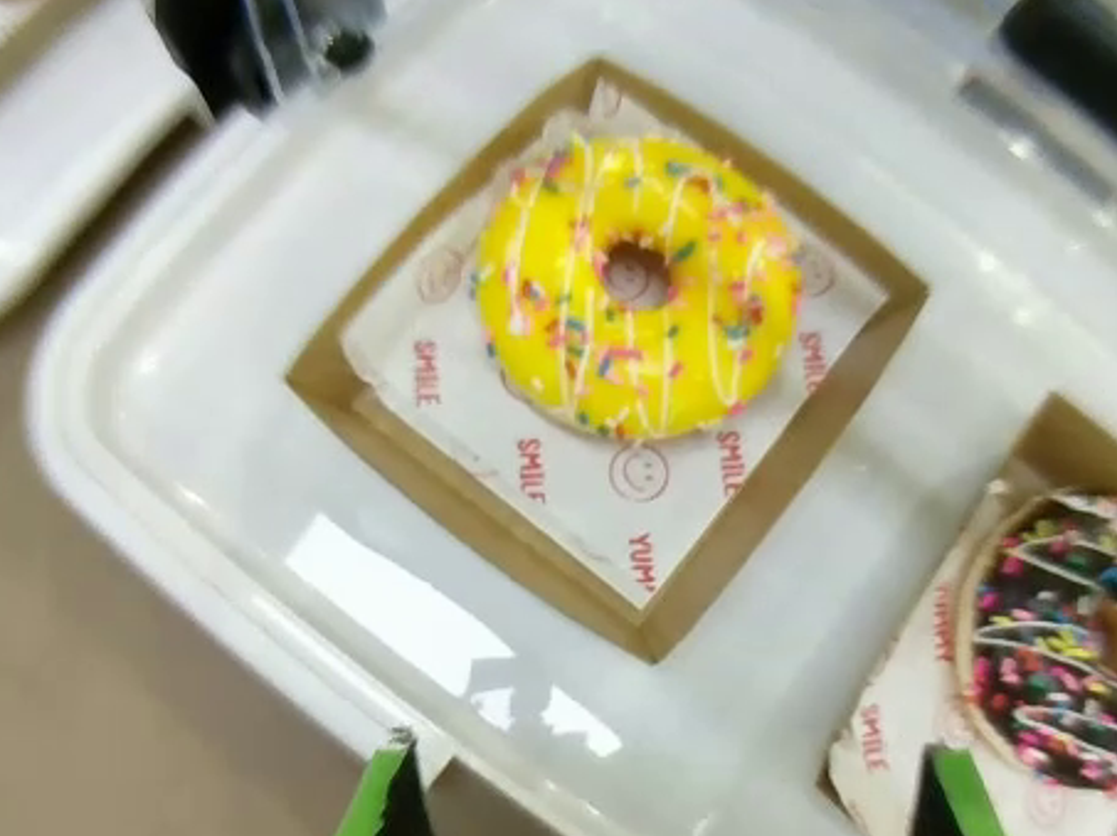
With x set to the yellow donut at pixel [615, 368]'s center column, would img[:, x:] contain the sprinkled donut at pixel [1091, 644]'s center? yes
Does nudging the yellow donut at pixel [615, 368] toward the right edge of the picture mean closing in on the sprinkled donut at pixel [1091, 644] sideways? yes
